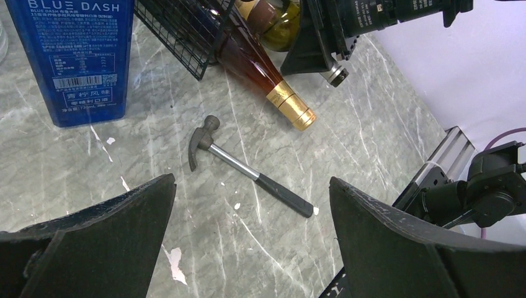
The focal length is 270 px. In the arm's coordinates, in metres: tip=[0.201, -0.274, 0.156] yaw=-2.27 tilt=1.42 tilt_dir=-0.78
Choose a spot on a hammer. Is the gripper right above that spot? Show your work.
Hammer: pixel (201, 141)
Spot straight below the gripper: (187, 231)
Offset right in the picture ≈ -0.003 m
Offset up in the picture ≈ 0.091 m
Picture right, in the arm's axes = (cos(yaw), sin(yaw)) = (cos(-2.27), sin(-2.27)) = (-0.644, -0.765)
Picture up, in the arm's axes = (-sin(yaw), cos(yaw)) = (0.765, -0.644)
Move = offset right · picture right + offset up · picture up = -0.003 · (-0.644, -0.765) + 0.091 · (0.765, -0.644) = (0.072, -0.056) m
New position = tip + move = (0.201, -0.274) + (0.072, -0.056) = (0.273, -0.330) m
Distance to move = √(0.072² + (-0.056)²) = 0.091 m
Lined up (within 0.02 m)? 0.091 ≥ 0.02, so no
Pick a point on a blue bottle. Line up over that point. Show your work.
Blue bottle: pixel (74, 31)
Spot straight below the gripper: (187, 231)
Offset right in the picture ≈ -0.112 m
Offset up in the picture ≈ 0.081 m
Picture right, in the arm's axes = (cos(yaw), sin(yaw)) = (cos(-2.27), sin(-2.27)) = (-0.644, -0.765)
Picture up, in the arm's axes = (-sin(yaw), cos(yaw)) = (0.765, -0.644)
Move = offset right · picture right + offset up · picture up = -0.112 · (-0.644, -0.765) + 0.081 · (0.765, -0.644) = (0.134, 0.034) m
New position = tip + move = (0.201, -0.274) + (0.134, 0.034) = (0.335, -0.240) m
Distance to move = √(0.134² + 0.034²) = 0.138 m
Already lined up (within 0.02 m)? 0.138 ≥ 0.02, so no
